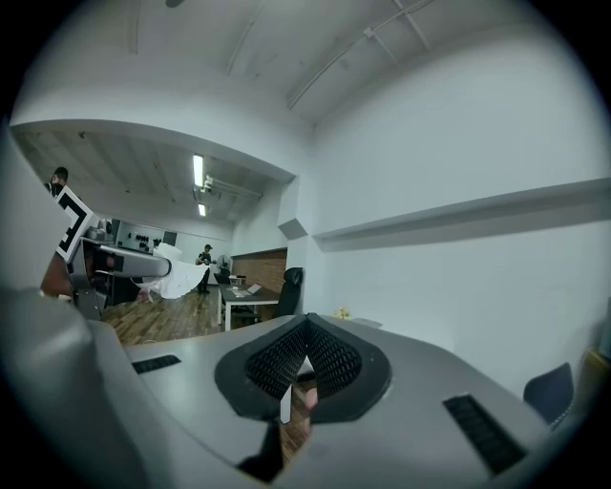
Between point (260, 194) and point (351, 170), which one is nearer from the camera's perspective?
point (351, 170)

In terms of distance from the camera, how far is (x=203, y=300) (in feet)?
11.064

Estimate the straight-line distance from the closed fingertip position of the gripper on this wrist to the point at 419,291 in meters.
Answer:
0.918

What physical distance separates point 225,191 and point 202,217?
10.313 ft

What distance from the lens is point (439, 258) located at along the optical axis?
2.095 ft

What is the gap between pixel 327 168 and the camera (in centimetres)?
133.0

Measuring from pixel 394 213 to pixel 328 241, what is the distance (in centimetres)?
71.9

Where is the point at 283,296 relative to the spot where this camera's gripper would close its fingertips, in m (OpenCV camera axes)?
(-0.220, 0.447, 1.227)

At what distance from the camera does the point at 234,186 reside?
2946mm

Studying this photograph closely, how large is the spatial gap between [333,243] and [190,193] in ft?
16.681

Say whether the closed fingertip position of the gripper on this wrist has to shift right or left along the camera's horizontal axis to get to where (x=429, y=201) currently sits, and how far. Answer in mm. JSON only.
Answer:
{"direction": "right", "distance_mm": 637}

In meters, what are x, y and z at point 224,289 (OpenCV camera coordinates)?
(-1.159, 0.641, 1.840)

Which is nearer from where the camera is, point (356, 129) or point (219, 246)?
point (356, 129)

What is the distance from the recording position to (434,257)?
2.170 ft

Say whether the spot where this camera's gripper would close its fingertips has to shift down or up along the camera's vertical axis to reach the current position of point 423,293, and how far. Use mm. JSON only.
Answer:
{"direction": "down", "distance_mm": 230}

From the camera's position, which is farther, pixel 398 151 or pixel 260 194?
pixel 260 194

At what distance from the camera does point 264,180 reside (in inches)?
122.09

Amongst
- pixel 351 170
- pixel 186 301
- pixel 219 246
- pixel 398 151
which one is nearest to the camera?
pixel 398 151

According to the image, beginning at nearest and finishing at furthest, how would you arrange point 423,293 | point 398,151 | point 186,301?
point 423,293, point 398,151, point 186,301

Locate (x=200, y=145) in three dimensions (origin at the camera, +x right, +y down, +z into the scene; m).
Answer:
(-0.984, -0.923, 1.010)

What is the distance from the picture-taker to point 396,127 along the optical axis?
0.762 metres

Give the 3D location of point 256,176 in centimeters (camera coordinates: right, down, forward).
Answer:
(-113.0, -153.7, 297.0)

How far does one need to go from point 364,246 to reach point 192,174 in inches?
166.16

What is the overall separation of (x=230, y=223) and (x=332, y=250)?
5.783 meters

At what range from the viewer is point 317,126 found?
1.678m

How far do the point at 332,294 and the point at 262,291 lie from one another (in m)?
1.263

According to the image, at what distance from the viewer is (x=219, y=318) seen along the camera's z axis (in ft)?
7.351
